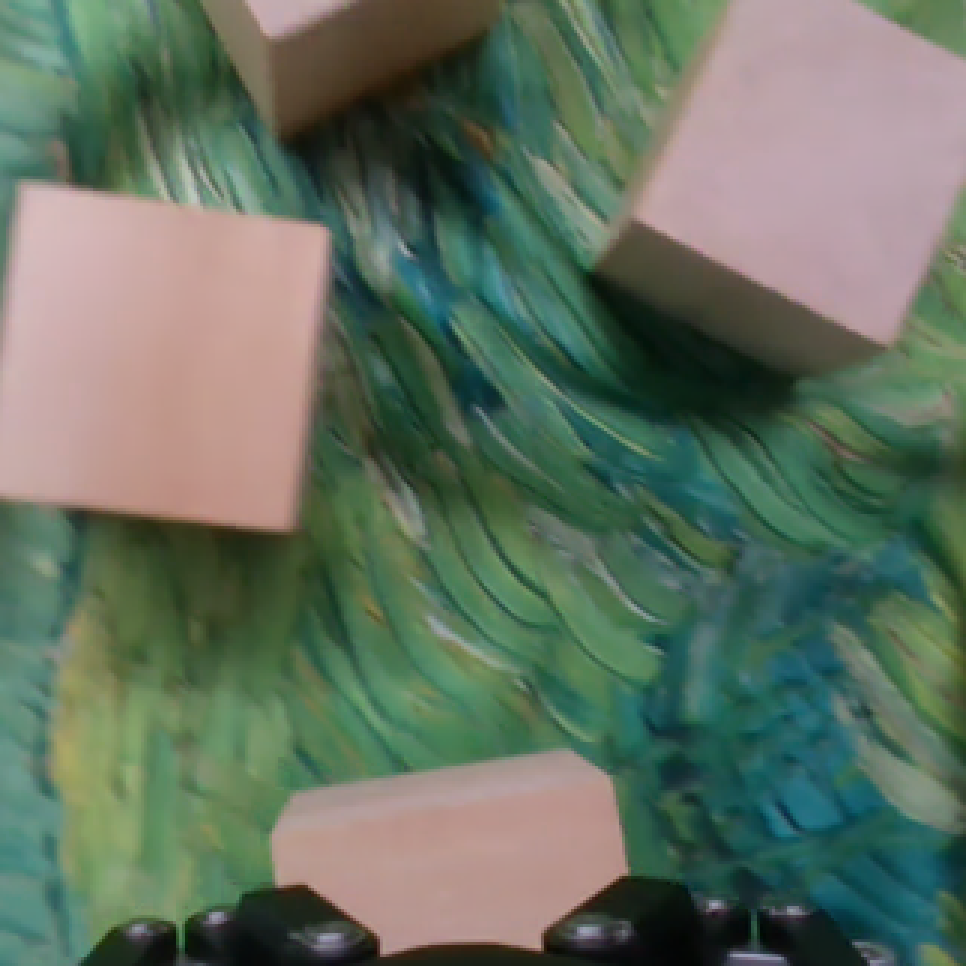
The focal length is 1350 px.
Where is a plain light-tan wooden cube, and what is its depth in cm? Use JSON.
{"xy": [829, 118], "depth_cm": 26.6}
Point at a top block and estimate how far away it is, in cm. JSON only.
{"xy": [318, 49], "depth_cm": 27.0}
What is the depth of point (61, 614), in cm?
31.0
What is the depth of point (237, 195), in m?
0.312
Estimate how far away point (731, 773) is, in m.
0.323
